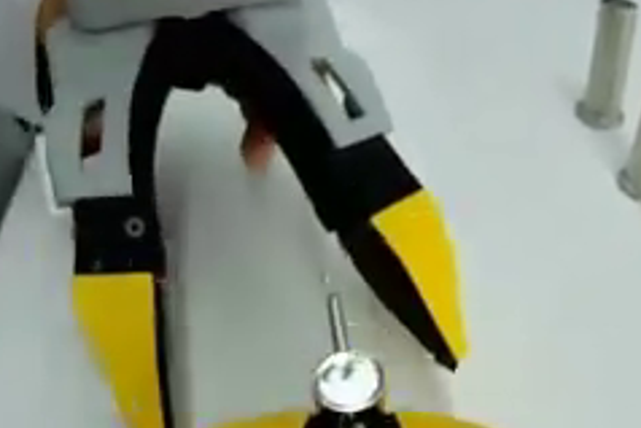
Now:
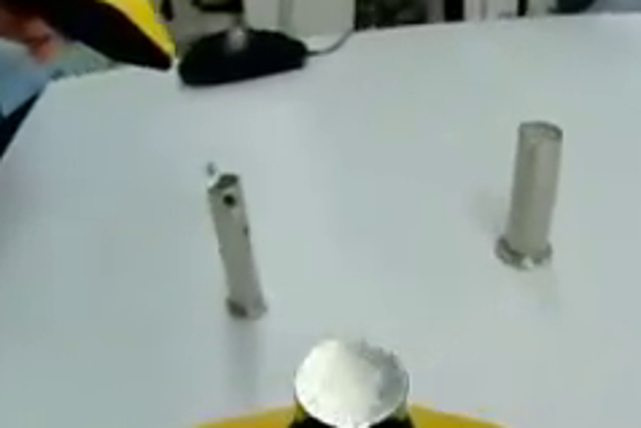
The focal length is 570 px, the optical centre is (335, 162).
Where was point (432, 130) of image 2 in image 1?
[504, 27]
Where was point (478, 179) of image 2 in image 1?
[553, 66]
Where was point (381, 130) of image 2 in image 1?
[456, 26]
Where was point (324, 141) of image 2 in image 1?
[405, 33]
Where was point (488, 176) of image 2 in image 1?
[561, 64]
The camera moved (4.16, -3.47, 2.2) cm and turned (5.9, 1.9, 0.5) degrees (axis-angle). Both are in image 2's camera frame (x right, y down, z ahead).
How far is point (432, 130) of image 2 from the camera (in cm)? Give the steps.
In image 1: (504, 27)
Lens distortion: too large to triangulate
Depth by eye ≈ 36.9 cm
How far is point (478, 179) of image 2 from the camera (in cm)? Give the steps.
In image 1: (553, 66)
Lens distortion: too large to triangulate
Depth by eye ≈ 31.3 cm
